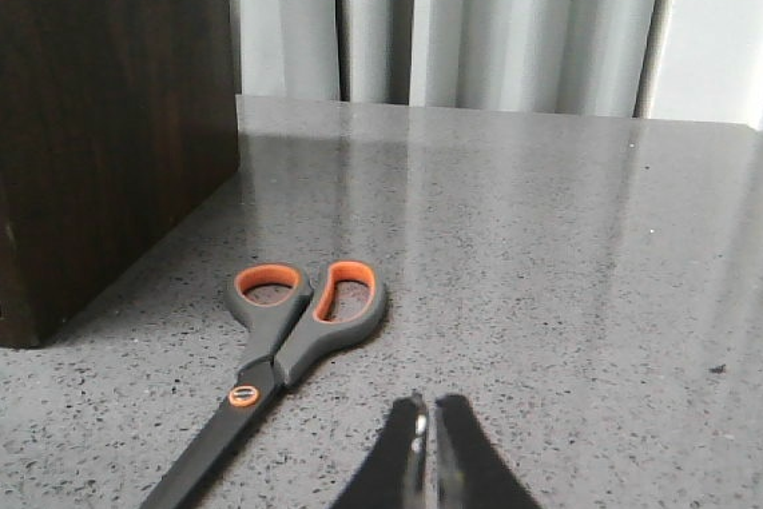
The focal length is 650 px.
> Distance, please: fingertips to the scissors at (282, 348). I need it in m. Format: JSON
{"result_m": 0.166}
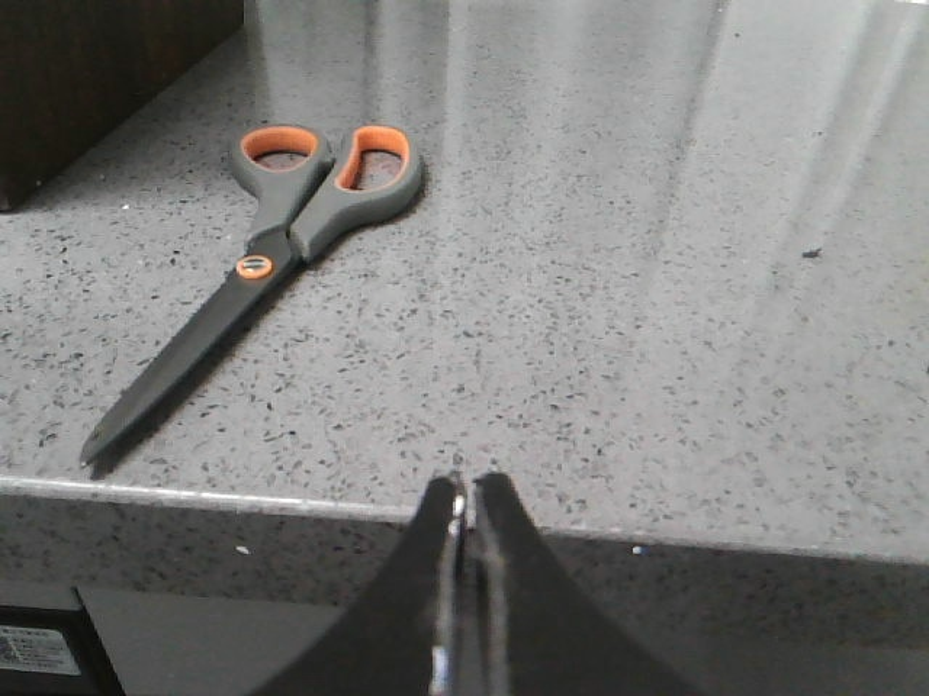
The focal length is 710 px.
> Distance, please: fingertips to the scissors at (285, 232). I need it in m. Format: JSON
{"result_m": 0.156}
